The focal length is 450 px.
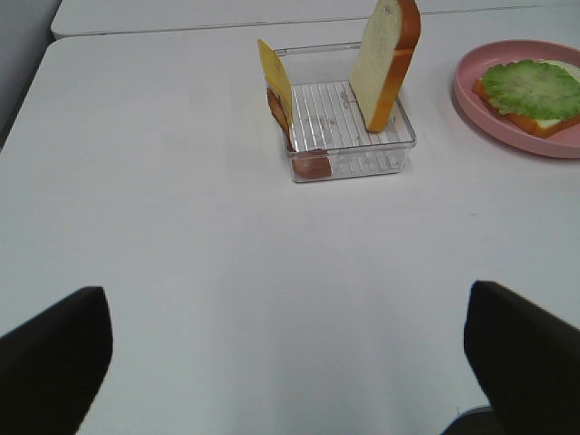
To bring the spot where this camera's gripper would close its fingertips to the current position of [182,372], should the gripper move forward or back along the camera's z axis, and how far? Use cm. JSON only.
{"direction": "forward", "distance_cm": 23.2}

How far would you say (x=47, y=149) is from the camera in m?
0.518

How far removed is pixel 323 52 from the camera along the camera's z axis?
0.567 m

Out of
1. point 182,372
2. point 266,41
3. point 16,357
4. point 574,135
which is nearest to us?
point 16,357

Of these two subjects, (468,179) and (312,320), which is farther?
(468,179)

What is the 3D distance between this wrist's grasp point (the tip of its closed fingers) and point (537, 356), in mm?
58

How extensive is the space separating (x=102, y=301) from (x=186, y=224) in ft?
1.099

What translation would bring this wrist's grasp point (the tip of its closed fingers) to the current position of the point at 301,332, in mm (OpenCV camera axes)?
(11, 80, 251)

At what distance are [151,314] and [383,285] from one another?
0.668 ft

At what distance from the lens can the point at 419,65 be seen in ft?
2.038

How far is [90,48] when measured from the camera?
25.71 inches

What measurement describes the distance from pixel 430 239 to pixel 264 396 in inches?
8.34

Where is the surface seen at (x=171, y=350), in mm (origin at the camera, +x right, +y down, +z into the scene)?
(-94, 123, 364)

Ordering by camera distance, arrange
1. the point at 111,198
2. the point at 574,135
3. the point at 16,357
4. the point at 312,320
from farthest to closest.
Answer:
the point at 574,135, the point at 111,198, the point at 312,320, the point at 16,357

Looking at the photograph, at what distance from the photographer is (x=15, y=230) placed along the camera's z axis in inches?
17.45

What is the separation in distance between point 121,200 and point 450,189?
13.57 inches

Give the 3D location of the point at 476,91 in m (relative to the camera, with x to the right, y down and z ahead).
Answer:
(0.237, -0.135, 0.569)

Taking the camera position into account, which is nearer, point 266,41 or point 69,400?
point 69,400

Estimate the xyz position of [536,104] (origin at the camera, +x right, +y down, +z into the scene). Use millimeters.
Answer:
(282, -106, 514)

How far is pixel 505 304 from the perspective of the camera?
103 millimetres

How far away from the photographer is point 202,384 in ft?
1.136

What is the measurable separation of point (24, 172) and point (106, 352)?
1.489 feet

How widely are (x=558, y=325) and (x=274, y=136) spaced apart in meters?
0.454

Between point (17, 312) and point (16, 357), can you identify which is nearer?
point (16, 357)

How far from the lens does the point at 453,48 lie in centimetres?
64.6

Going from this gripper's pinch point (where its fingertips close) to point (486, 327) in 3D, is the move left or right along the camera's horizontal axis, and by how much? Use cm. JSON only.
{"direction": "right", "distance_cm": 4.9}

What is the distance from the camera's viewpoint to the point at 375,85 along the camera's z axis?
1.641ft
